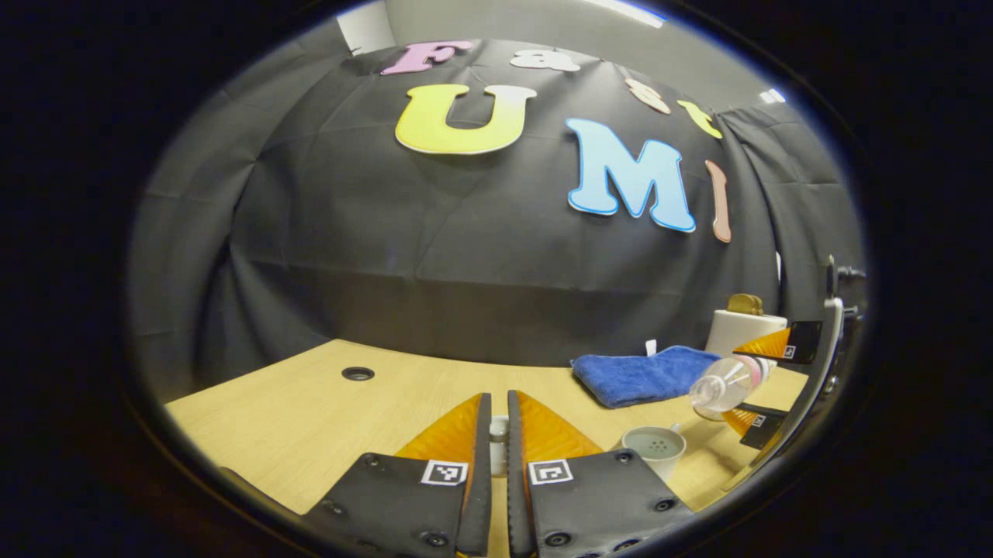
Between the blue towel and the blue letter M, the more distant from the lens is the blue letter M.
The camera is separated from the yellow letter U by 45.6 cm.
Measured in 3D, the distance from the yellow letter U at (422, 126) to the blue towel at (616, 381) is 72.4 cm.
